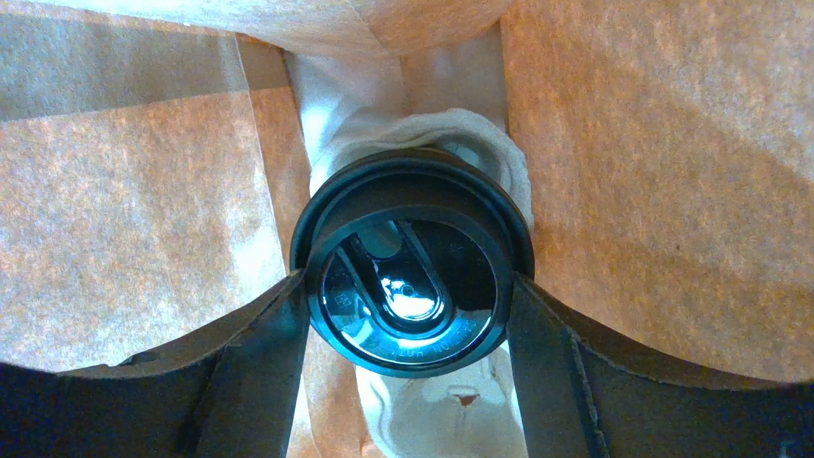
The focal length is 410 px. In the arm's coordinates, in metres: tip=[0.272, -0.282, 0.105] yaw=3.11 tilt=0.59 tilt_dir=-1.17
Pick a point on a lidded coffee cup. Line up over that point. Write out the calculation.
Lidded coffee cup: pixel (413, 220)
Going straight down, the gripper lands at: (410, 285)
Gap right in the picture: about 0.002 m
Gap up in the picture: about 0.027 m
Picture right, in the arm's axes = (cos(yaw), sin(yaw)) = (cos(3.11), sin(3.11)) = (-1.000, 0.032)
Picture up, in the arm's axes = (-sin(yaw), cos(yaw)) = (-0.032, -1.000)
Move = gap right * picture right + gap up * picture up = 0.002 * (-1.000, 0.032) + 0.027 * (-0.032, -1.000) = (-0.003, -0.027) m
Goal = tip + move = (0.272, -0.282) + (-0.003, -0.027) = (0.269, -0.309) m
Length of the move = sqrt((-0.003)^2 + (-0.027)^2) = 0.027 m
Lined up before the move (within 0.02 m)? 0.027 >= 0.02, so no
